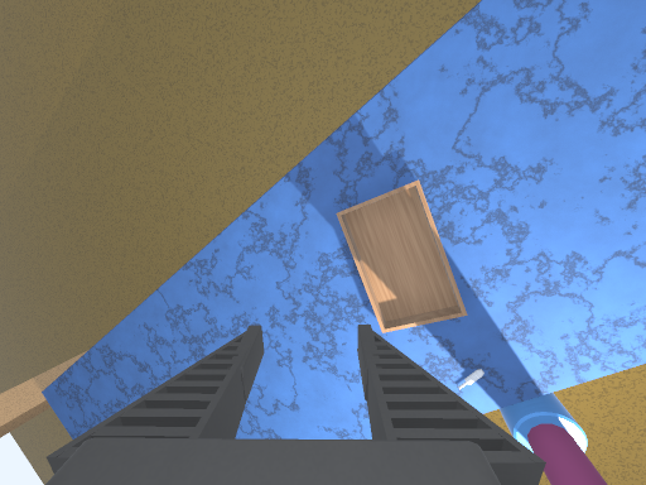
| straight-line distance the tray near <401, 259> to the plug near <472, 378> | 219 millimeters |
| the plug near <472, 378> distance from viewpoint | 385 millimeters |
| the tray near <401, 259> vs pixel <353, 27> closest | the tray near <401, 259> |
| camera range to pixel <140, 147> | 1404 millimeters |
